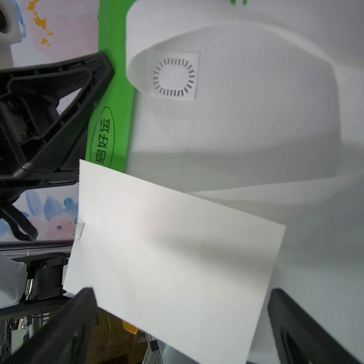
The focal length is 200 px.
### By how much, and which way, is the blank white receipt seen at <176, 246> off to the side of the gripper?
0.7 cm left

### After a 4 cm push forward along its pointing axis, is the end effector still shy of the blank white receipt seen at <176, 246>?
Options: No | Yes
No

